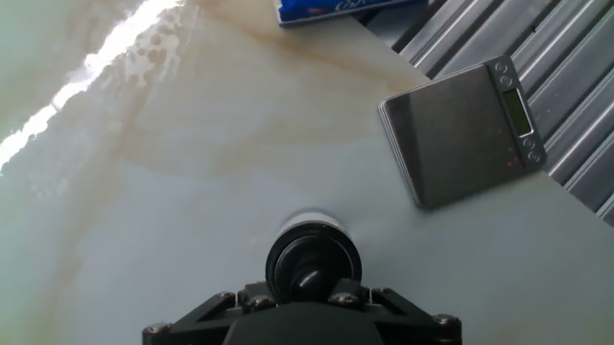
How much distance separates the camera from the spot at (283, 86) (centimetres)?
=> 40.0
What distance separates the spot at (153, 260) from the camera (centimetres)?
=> 39.7
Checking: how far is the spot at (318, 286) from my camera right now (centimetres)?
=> 23.6
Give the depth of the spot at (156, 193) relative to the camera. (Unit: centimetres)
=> 39.7
